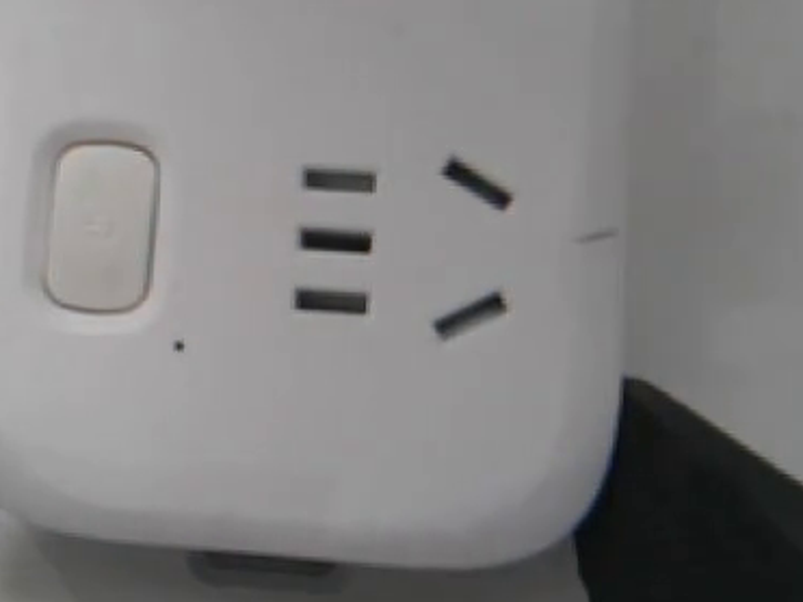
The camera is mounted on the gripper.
- Tell me if the switch at (x=107, y=180) is further right than the fingers.
- No.
- Along the gripper frame's vertical axis, how far is the switch at (x=107, y=180) from where the gripper points? Tell me briefly.
- Moving 3.6 cm up aligns it.
- Please estimate how far the switch at (x=107, y=180) lies ahead of the gripper tips along its pointing axis. Tell me briefly.
- Close to 0.6 cm.
